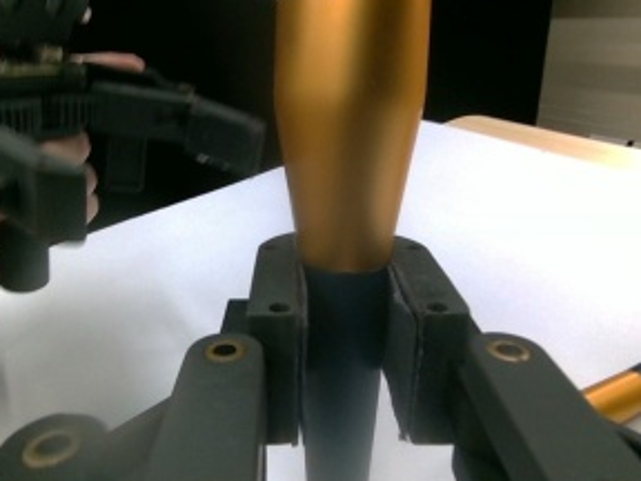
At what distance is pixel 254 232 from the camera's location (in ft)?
1.37

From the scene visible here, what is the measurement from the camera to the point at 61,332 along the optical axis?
33.2 centimetres

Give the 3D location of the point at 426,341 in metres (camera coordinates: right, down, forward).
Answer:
(0.016, 0.015, 0.074)

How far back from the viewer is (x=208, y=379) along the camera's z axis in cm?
6.2

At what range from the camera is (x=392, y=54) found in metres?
0.07

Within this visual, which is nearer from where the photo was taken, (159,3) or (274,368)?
(274,368)

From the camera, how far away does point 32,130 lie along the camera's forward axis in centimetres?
18.4

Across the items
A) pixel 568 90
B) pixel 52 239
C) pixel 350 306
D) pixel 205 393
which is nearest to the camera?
pixel 205 393

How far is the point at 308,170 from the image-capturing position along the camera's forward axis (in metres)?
0.08

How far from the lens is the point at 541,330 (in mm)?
270

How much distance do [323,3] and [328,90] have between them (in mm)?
12

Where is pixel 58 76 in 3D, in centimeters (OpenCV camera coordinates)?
(-10.7, -6.7, 19.2)

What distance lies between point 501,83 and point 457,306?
53.92 inches

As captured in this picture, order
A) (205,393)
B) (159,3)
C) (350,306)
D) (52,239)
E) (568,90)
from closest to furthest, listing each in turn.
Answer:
(205,393), (350,306), (52,239), (159,3), (568,90)

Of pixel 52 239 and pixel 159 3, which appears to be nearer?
pixel 52 239

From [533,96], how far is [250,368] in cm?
145.2

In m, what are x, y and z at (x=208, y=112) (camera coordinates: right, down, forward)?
(-0.050, -0.056, 0.211)

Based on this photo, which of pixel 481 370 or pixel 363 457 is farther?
pixel 363 457

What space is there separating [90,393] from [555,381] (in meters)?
0.28

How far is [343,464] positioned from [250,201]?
1.278 feet

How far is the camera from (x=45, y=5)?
19.4 cm

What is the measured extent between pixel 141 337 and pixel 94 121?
0.16 metres

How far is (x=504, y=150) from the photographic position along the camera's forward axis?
48.7 centimetres
